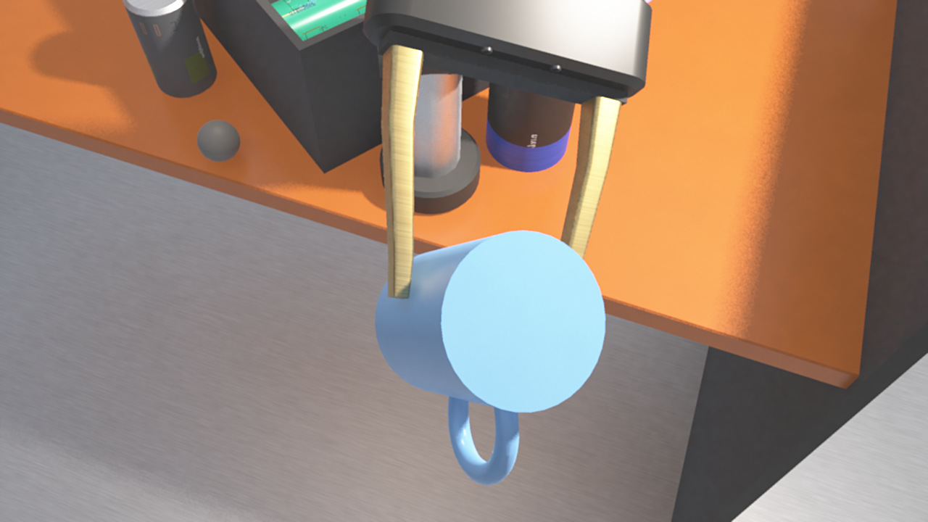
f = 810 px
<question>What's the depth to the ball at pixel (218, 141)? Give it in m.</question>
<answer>0.81</answer>
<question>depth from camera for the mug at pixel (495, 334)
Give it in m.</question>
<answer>0.31</answer>
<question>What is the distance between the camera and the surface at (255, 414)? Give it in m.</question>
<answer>1.51</answer>
